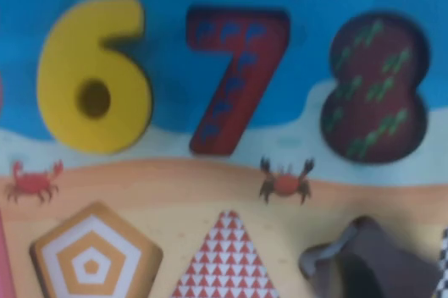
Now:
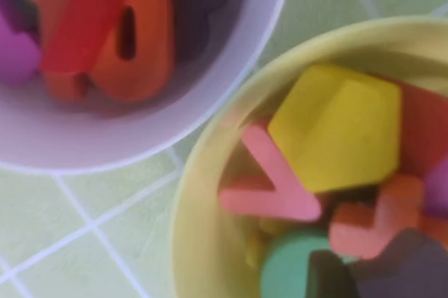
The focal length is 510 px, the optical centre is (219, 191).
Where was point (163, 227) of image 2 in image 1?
out of view
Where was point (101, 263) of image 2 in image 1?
out of view
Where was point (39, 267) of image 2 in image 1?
out of view
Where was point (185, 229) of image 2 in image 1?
out of view
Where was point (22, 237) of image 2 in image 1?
out of view
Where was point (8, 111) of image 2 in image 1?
out of view
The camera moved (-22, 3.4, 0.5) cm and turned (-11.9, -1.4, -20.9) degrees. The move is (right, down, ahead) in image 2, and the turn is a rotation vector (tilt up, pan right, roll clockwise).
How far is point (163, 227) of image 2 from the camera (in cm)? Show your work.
In image 1: out of view, so can't triangulate
Depth by eye ≈ 19.9 cm
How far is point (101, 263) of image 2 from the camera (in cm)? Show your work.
In image 1: out of view, so can't triangulate
Depth by eye ≈ 20.5 cm
